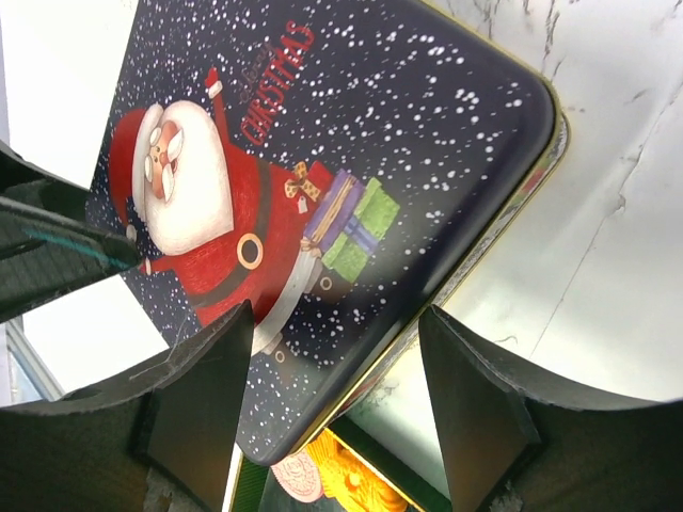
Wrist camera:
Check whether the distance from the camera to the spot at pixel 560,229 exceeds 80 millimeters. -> yes
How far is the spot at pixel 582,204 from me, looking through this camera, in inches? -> 5.6 inches
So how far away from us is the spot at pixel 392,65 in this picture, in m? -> 0.113 meters
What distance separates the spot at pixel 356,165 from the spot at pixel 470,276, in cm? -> 7.9 centimeters
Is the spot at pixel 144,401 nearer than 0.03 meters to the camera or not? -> no
